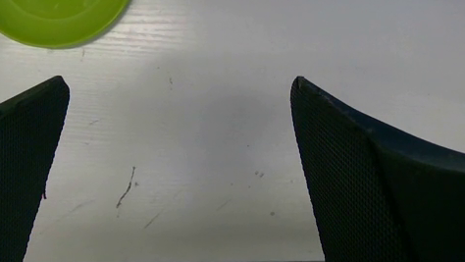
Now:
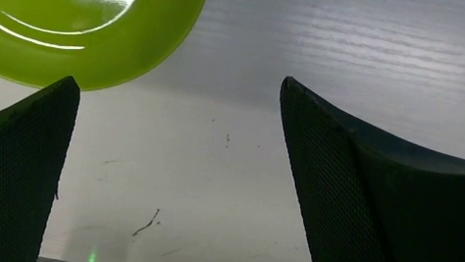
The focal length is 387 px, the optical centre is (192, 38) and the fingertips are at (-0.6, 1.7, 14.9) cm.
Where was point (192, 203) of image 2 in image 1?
[158, 153]
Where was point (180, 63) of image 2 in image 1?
[130, 28]
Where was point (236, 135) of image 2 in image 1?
[176, 78]
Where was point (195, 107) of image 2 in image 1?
[145, 59]
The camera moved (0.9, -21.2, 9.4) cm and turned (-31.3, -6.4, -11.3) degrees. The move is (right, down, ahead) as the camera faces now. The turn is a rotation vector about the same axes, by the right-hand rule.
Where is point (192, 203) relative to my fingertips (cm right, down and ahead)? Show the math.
Match in image 1: (158, 153)
Lens distortion: small
Without the rotation = (158, 153) rotated by (31.3, 6.4, 11.3) degrees = (202, -67)
Disparity in y = -67 - 203 = -270 px
Pixels from centre = -67 - 38 = -105 px
Depth = (focal length · move down - pixels from centre · move ahead) / disparity = (387 · (-21.2) - (-105) · 9.4) / (-270) = (-8204.4 - (-987)) / (-270) = -7217.4 / (-270) = 26.7 cm
Right of the camera = (x - centre x) · depth / focal length = (192 - 192) · 26.7 / 387 = 0.0 cm
Down from the camera = (y - centre y) · depth / focal length = (203 - 38) · 26.7 / 387 = 11.4 cm
Offset = (right, down, depth) - fingertips = (0.0, 11.4, 26.7) - (-0.6, 1.7, 14.9) = (0.6, 9.7, 11.8) cm
Would the fingertips close on that exact spot? no
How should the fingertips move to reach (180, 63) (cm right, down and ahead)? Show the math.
Match in image 1: (130, 28)
Lens distortion: small
Without the rotation = (130, 28) rotated by (31.3, 6.4, 11.3) degrees = (194, -219)
Disparity in y = -219 - 63 = -282 px
Pixels from centre = -219 - 38 = -257 px
Depth = (focal length · move down - pixels from centre · move ahead) / disparity = (387 · (-21.2) - (-257) · 9.4) / (-282) = (-8204.4 - (-2415.8)) / (-282) = -5788.6 / (-282) = 20.5 cm
Right of the camera = (x - centre x) · depth / focal length = (180 - 192) · 20.5 / 387 = -0.6 cm
Down from the camera = (y - centre y) · depth / focal length = (63 - 38) · 20.5 / 387 = 1.3 cm
Offset = (right, down, depth) - fingertips = (-0.6, 1.3, 20.5) - (-0.6, 1.7, 14.9) = (0.0, -0.4, 5.6) cm
Would the fingertips close on that exact spot? no
